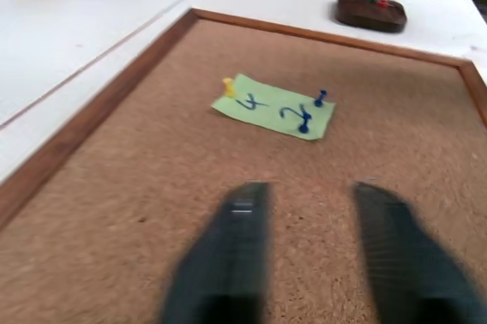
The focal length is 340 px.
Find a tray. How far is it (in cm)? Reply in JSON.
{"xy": [372, 12], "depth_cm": 41.7}
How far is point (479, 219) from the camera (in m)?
0.185
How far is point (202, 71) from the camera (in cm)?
26.8
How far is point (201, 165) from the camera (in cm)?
19.2
